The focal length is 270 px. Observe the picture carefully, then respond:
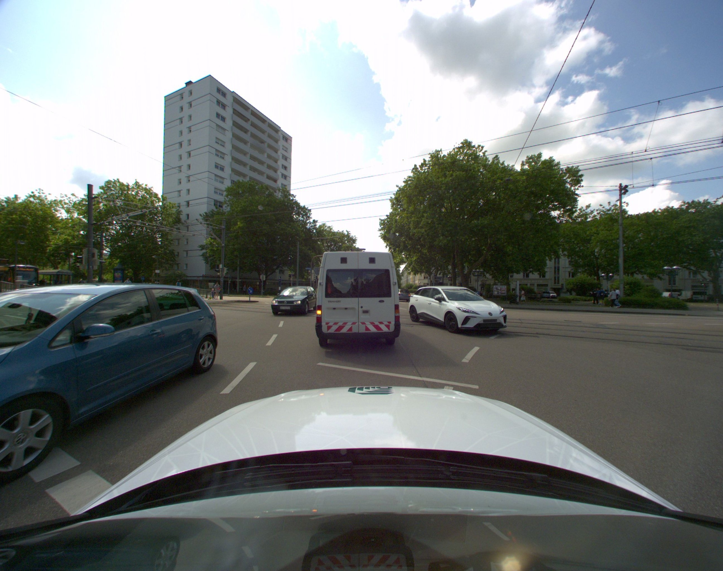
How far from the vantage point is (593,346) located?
6808 mm

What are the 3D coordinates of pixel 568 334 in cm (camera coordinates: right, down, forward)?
(641, 158, 859)

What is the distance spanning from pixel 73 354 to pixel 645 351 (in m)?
10.1

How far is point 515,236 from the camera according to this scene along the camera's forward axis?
1257 inches

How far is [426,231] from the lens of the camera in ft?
94.6

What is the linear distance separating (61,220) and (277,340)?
8053 centimetres

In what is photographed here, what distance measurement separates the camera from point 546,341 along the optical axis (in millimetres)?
7328

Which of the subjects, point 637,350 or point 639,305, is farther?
point 639,305

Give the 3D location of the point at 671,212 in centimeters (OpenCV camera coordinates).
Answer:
(5196, -1202, 4606)

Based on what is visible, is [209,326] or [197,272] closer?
[209,326]

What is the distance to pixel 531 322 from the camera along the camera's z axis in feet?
37.9

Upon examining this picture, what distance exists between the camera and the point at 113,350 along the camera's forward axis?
3000 millimetres

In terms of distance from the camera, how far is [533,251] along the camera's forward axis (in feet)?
86.8

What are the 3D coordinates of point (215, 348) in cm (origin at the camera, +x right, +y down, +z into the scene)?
(-283, 119, 507)

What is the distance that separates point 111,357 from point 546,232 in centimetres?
3109

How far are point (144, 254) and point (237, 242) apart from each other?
27016 mm

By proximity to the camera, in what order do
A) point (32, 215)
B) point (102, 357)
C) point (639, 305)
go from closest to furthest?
point (102, 357), point (639, 305), point (32, 215)

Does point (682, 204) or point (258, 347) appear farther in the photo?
point (682, 204)

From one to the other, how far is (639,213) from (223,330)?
65837 millimetres

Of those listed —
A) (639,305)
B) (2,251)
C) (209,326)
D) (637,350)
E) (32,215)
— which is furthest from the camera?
(2,251)

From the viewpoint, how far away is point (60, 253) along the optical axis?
47808 mm

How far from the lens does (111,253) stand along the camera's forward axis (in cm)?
5288

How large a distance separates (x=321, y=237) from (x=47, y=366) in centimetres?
5190
